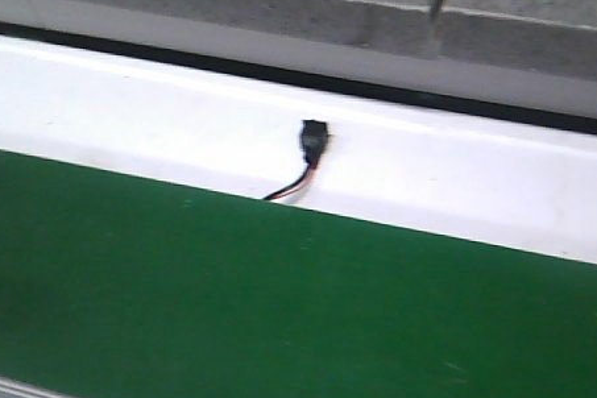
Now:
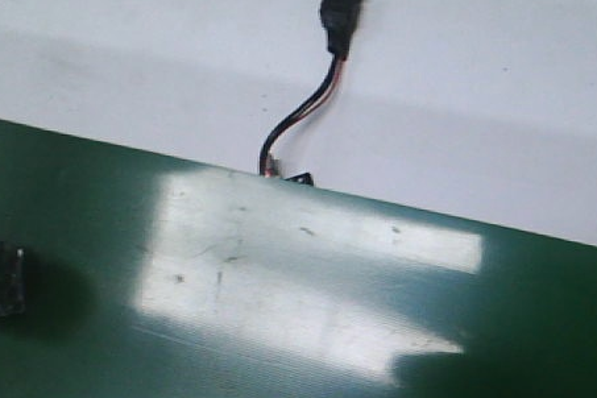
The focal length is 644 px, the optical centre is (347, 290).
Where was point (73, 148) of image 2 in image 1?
[106, 178]
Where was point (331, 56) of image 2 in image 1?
[306, 164]
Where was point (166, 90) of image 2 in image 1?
[175, 182]
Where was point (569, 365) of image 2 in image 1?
[481, 327]
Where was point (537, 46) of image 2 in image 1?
[455, 167]
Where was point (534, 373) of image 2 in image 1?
[454, 333]
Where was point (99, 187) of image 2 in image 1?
[121, 204]
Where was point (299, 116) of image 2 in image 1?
[278, 196]
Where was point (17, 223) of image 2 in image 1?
[50, 224]
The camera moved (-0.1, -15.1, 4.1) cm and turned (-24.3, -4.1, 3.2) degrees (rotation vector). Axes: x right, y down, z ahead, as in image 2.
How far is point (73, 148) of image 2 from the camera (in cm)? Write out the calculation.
Match in image 1: (106, 178)
Lens distortion: small
With the camera's turn undone = (106, 178) rotated by (24.3, 4.1, -3.2) degrees = (104, -123)
Disparity in y = -123 − 148 = -271 px
Pixels from centre = -123 − 290 = -413 px
Depth = (focal length × move down − pixels from centre × move ahead) ÷ disparity = (644 × (-15.1) − (-413) × 4.1) ÷ (-271) = (-9724.4 − (-1693.3)) ÷ (-271) = -8031.1 ÷ (-271) = 29.6 cm
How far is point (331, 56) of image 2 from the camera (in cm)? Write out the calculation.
Match in image 1: (306, 164)
Lens distortion: small
With the camera's turn undone = (306, 164) rotated by (24.3, 4.1, -3.2) degrees = (332, -164)
Disparity in y = -164 − 56 = -220 px
Pixels from centre = -164 − 290 = -454 px
Depth = (focal length × move down − pixels from centre × move ahead) ÷ disparity = (644 × (-15.1) − (-454) × 4.1) ÷ (-220) = (-9724.4 − (-1861.4)) ÷ (-220) = -7863 ÷ (-220) = 35.7 cm
